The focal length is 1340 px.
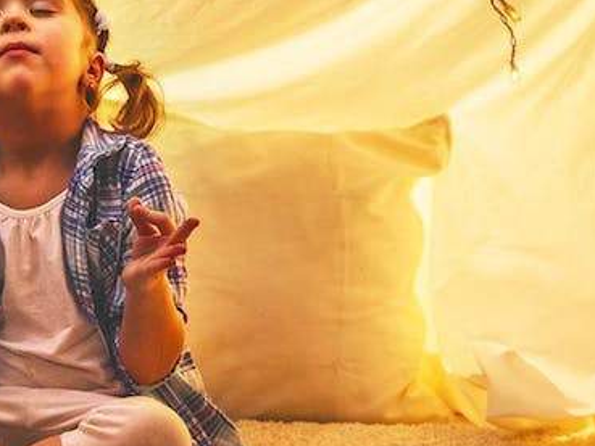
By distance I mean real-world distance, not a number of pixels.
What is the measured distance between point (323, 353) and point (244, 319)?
122 mm

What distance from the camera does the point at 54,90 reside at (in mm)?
1565

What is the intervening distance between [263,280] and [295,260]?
55 mm

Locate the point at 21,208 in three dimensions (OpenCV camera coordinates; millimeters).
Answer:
(-322, -17, 1576)

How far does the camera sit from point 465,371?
1.93 metres

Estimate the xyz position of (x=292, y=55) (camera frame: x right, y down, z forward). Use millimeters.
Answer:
(-7, -248, 1991)

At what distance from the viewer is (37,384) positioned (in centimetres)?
153

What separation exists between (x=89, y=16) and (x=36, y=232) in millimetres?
286

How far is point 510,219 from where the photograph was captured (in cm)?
194

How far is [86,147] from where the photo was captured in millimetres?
1557

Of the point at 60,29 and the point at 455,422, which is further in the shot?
the point at 455,422

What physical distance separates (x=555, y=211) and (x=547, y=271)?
0.09 meters

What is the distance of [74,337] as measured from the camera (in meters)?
1.53

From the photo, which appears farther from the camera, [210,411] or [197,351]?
[197,351]

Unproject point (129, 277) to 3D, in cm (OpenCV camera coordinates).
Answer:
(-17, 6, 135)

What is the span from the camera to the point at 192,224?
1274mm

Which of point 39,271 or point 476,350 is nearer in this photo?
point 39,271

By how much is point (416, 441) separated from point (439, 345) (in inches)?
9.8

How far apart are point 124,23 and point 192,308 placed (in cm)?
42

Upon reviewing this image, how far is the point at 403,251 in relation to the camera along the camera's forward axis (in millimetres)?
1957

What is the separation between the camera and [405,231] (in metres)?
1.96
